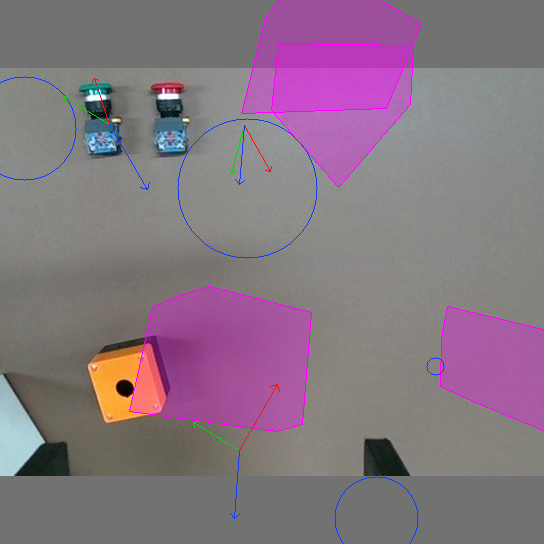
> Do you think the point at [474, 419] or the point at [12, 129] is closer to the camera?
the point at [12, 129]
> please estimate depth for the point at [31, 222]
614 mm
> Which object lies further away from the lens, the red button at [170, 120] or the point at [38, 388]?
the point at [38, 388]
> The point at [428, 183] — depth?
614 mm
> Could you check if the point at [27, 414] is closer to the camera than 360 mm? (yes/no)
no
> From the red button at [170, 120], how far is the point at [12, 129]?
201 mm
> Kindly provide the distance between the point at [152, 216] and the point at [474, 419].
502 mm
